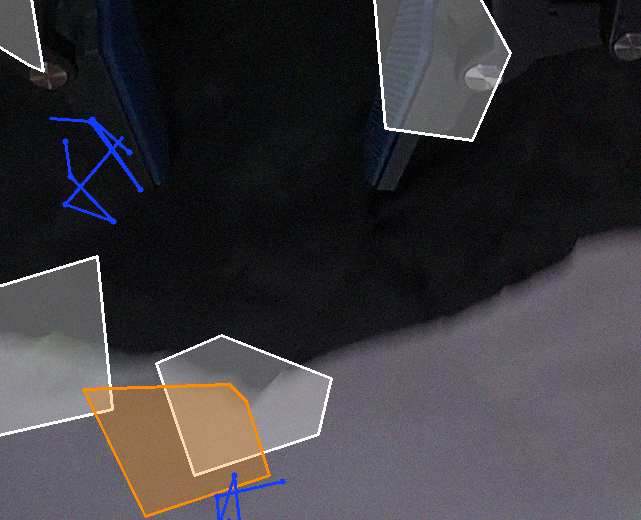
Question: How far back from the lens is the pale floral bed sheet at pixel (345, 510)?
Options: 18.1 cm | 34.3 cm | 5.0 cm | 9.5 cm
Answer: 34.3 cm

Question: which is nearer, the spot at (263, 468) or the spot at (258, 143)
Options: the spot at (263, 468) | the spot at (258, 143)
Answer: the spot at (258, 143)

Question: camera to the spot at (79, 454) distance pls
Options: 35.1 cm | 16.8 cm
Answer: 35.1 cm

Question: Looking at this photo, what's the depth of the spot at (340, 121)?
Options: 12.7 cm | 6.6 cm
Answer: 12.7 cm

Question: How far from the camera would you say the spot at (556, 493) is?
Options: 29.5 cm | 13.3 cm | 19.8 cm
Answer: 29.5 cm

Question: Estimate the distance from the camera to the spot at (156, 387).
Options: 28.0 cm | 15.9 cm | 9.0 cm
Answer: 28.0 cm

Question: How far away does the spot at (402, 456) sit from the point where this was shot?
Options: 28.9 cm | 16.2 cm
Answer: 28.9 cm

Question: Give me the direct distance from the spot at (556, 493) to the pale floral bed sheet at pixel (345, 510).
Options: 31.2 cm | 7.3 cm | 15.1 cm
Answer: 15.1 cm

